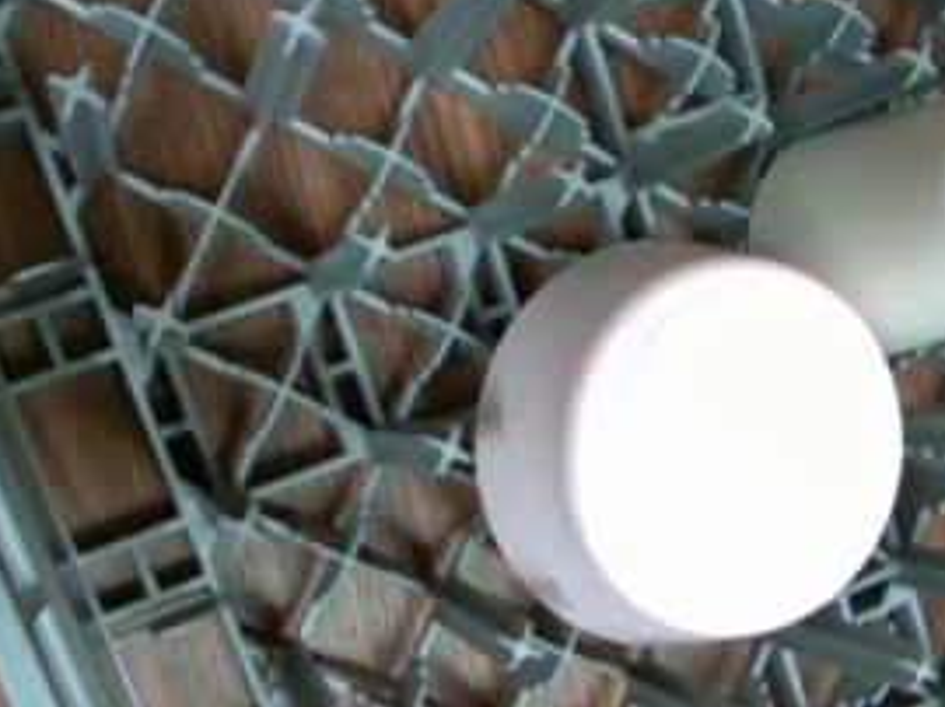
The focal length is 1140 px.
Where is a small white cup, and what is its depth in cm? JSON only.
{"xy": [691, 428], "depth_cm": 28.9}
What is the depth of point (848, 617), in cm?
39.7
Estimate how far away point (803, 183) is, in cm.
33.7
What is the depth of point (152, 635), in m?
0.344
